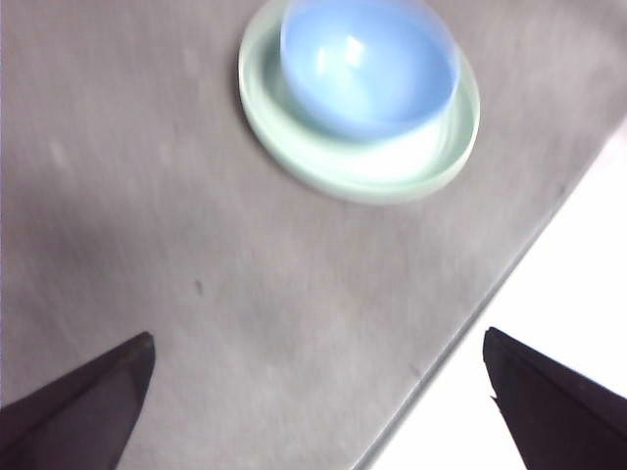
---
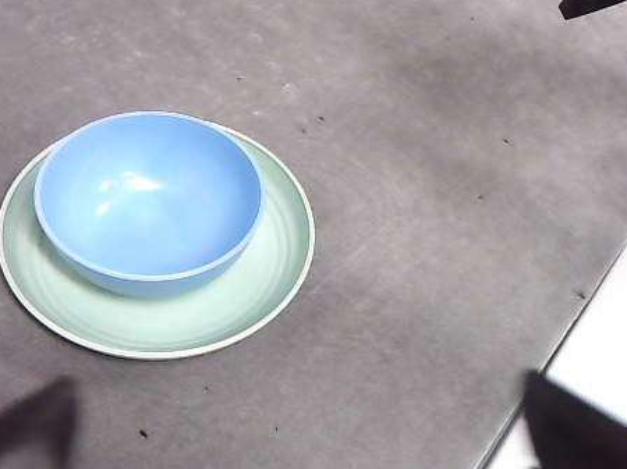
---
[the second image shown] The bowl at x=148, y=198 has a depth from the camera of 440 millimetres.
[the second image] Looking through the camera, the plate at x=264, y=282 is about 417 millimetres away.
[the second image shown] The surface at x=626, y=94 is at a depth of 643 millimetres.
